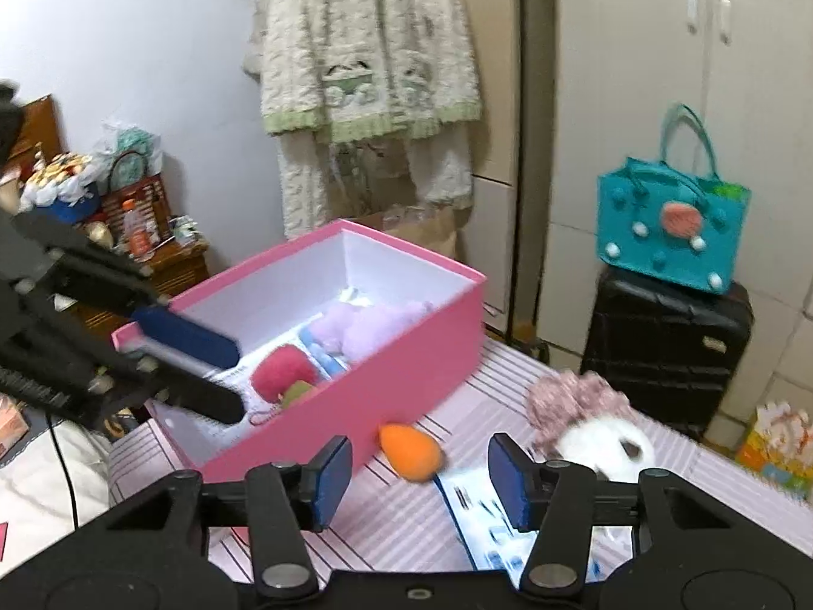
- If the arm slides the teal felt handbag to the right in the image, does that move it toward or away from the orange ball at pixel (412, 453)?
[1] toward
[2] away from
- 2
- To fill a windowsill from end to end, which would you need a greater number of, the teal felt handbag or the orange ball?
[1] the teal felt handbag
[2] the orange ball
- 2
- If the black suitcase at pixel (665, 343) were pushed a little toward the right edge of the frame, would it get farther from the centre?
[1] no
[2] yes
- 2
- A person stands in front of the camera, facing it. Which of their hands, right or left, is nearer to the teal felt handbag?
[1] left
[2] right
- 1
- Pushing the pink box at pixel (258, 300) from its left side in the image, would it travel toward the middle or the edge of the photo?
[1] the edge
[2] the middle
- 2
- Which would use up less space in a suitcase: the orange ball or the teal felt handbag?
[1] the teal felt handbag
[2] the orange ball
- 2
